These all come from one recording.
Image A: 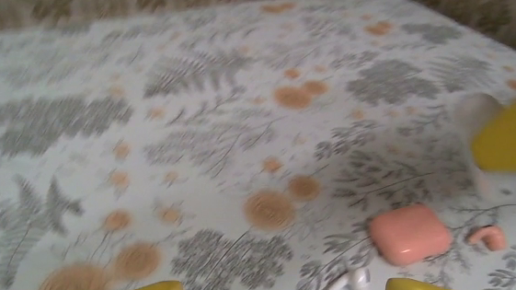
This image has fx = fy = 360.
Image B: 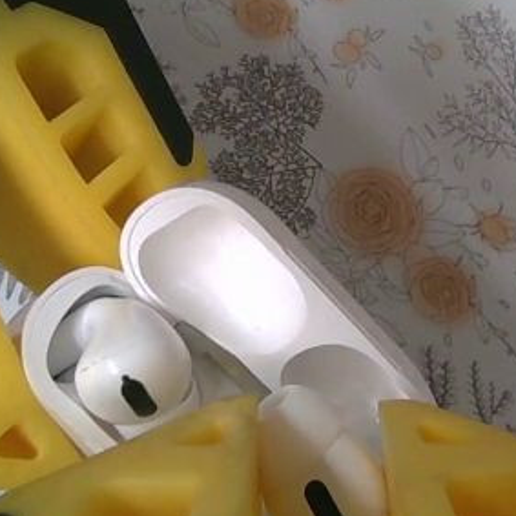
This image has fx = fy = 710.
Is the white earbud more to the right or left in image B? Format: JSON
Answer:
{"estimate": "left"}
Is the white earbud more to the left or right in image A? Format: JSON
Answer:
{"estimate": "right"}
